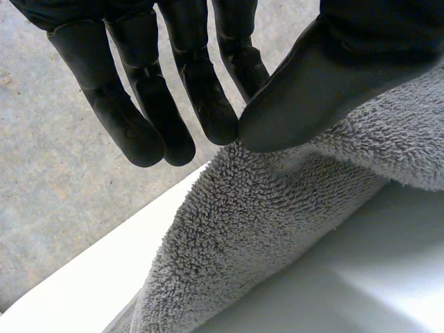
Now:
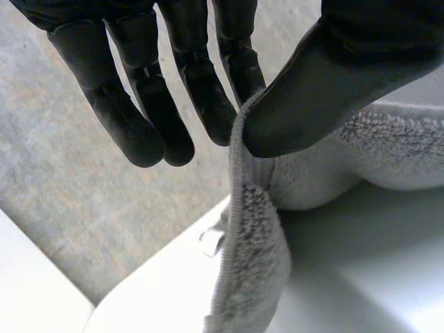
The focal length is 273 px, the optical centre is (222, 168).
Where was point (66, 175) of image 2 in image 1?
out of view
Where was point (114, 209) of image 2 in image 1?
[27, 222]
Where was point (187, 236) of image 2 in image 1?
[95, 247]
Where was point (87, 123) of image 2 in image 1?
[2, 144]
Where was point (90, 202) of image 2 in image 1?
[2, 216]
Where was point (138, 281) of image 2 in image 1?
[44, 288]
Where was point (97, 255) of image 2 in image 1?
[7, 265]
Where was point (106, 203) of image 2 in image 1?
[19, 217]
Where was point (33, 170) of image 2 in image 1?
out of view
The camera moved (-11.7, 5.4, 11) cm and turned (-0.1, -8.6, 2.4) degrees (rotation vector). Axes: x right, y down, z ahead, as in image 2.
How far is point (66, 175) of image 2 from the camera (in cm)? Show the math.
Match in image 1: out of view, so can't triangulate
Estimated depth ~ 54.2 cm
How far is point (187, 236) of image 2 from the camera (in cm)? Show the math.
Match in image 1: (95, 247)
Lens distortion: small
With the camera's turn undone = (95, 247) rotated by (0.1, 8.6, -2.4) degrees = (145, 246)
Shift in x = 145 - 187 = -42 px
Pixels from centre = 145 - 222 = -77 px
Depth = (focal length * move right - pixels from centre * move ahead) / shift = (273 * (-11.7) - (-77) * 11) / (-42) = (-3194.1 - (-847)) / (-42) = -2347.1 / (-42) = 55.9 cm
